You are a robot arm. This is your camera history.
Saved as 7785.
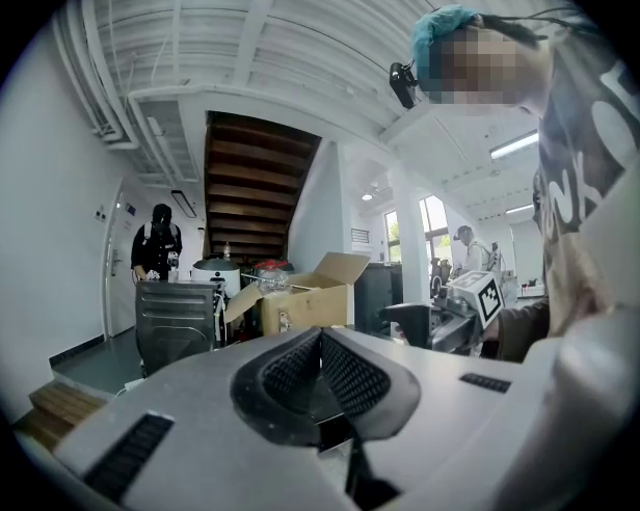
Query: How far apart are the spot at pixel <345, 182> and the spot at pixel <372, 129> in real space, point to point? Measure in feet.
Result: Around 2.8 feet
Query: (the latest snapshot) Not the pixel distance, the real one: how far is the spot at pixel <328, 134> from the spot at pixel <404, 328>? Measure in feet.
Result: Around 6.0 feet
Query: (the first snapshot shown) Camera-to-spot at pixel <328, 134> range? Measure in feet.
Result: Around 4.6 feet
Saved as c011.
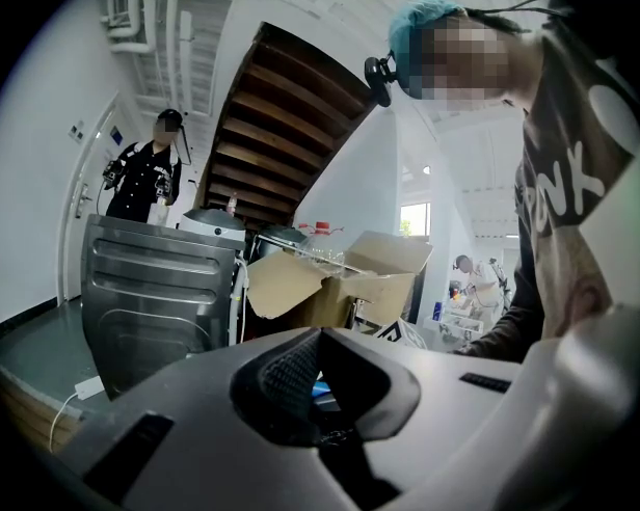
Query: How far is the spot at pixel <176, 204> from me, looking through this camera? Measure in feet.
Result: Around 9.3 feet
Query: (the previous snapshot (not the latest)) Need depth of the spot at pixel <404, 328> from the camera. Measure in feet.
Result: Around 0.9 feet
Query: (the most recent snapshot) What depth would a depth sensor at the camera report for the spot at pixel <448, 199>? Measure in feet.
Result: Around 4.6 feet
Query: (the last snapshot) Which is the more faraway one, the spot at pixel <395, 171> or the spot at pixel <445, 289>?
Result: The spot at pixel <445, 289>
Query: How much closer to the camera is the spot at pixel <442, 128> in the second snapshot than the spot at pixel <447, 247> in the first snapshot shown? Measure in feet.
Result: 8.5 feet
